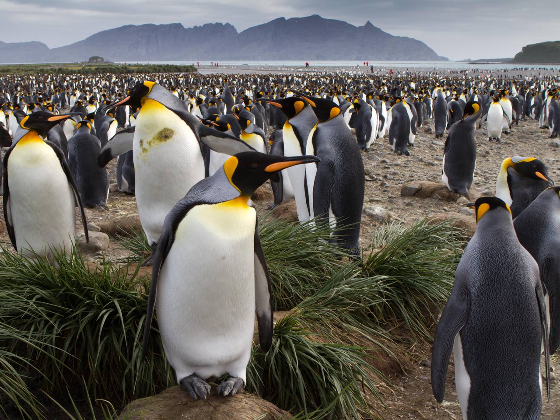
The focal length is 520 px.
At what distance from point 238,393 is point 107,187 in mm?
5488

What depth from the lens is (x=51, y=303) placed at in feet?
8.74

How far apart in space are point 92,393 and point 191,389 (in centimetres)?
72

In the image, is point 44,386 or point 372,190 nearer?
point 44,386

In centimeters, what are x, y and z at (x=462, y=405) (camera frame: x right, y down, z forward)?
(88, 95, 255)

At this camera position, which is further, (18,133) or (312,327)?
(18,133)

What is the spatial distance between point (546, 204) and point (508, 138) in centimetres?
1240

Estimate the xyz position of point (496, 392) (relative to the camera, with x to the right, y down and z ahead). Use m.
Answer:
(0.97, 0.82, 2.37)

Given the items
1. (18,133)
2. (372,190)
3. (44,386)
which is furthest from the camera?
(372,190)

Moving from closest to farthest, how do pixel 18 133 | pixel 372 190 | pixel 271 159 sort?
pixel 271 159 < pixel 18 133 < pixel 372 190

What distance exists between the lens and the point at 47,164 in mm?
3757

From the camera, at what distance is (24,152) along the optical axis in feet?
12.2

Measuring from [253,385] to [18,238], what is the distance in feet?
7.64

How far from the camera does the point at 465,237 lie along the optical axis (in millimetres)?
4768

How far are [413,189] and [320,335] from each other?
196 inches

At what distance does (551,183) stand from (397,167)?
242 inches

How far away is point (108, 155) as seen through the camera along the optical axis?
443 centimetres

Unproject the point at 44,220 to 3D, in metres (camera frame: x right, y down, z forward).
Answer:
(-1.75, 0.08, 3.84)

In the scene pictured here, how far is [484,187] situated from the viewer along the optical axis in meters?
8.49

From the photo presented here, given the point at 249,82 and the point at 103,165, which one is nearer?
the point at 103,165

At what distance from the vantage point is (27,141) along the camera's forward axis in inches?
148

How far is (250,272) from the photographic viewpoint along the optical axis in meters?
2.35

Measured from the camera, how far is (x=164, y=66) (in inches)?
2503
